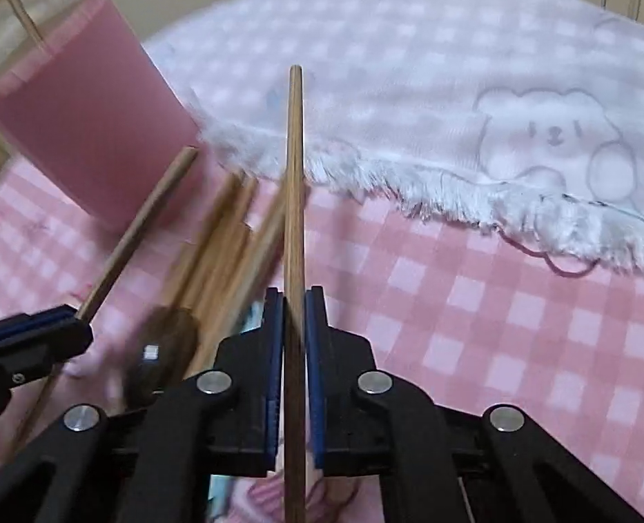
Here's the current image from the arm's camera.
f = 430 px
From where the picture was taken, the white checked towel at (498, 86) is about 18.6 centimetres away.
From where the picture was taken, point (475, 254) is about 15.9 centimetres away.
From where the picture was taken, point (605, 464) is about 11.1 centimetres away.
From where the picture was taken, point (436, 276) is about 16.0 centimetres away.
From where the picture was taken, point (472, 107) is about 18.5 centimetres away.
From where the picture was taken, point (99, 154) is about 16.3 centimetres away.
